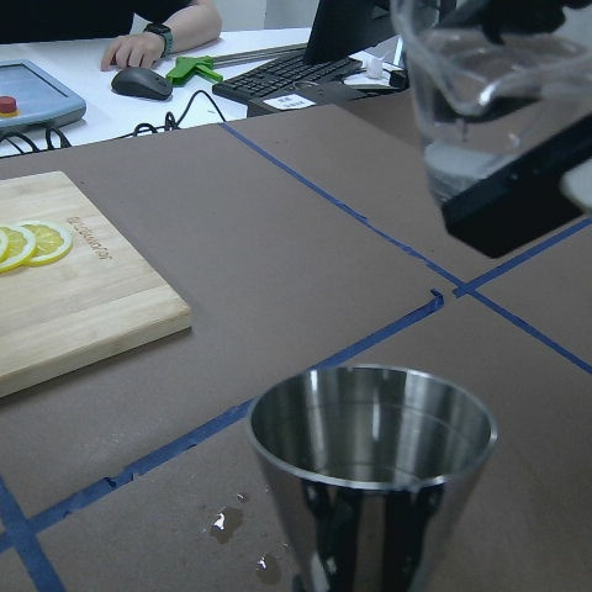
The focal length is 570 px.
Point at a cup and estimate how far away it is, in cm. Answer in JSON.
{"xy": [371, 453], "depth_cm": 14.5}
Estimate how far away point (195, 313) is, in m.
0.441
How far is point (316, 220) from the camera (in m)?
0.583
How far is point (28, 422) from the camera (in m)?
0.341
